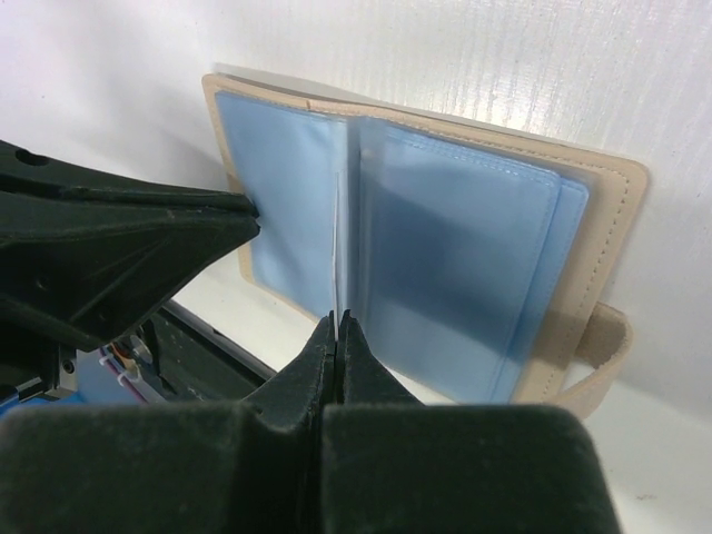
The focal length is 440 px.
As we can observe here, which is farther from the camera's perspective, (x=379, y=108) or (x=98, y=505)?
(x=379, y=108)

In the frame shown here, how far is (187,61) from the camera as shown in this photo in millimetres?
185

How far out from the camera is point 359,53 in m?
0.135

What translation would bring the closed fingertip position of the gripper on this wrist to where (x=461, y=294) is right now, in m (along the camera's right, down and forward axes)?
(0.041, -0.011, 0.001)

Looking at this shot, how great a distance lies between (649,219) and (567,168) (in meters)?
0.023

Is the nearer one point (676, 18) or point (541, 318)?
point (676, 18)

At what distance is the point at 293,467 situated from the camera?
0.050 metres

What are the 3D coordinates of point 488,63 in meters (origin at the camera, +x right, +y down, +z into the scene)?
(0.034, -0.054, 0.114)

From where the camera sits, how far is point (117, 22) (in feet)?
0.662

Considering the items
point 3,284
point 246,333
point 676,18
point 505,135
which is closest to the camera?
point 676,18

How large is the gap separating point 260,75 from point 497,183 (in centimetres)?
9.9

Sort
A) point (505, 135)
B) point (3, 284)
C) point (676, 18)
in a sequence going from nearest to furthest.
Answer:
point (676, 18) < point (505, 135) < point (3, 284)

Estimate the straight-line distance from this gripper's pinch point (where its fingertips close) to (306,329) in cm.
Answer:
7.9

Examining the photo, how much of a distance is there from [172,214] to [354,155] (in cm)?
7.4

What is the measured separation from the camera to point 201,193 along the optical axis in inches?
7.03

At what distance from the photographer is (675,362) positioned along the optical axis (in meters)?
0.120

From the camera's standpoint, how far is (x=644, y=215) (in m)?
0.108

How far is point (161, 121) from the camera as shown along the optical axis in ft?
0.712

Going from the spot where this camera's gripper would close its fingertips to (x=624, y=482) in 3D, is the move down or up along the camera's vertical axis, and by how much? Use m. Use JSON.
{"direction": "down", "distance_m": 0.054}

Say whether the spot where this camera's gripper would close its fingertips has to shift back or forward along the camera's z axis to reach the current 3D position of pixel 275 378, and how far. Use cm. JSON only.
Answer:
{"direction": "back", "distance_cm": 5.6}

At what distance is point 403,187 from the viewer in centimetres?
14.5

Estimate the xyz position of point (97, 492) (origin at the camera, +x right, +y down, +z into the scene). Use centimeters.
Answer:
(-1.8, 1.6, 3.0)

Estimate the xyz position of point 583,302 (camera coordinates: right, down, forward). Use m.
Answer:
(0.066, 0.010, 0.127)

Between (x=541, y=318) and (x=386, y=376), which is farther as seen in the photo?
(x=541, y=318)

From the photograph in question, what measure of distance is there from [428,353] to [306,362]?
84mm

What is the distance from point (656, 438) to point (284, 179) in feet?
0.511

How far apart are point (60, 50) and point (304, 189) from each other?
19.1 cm
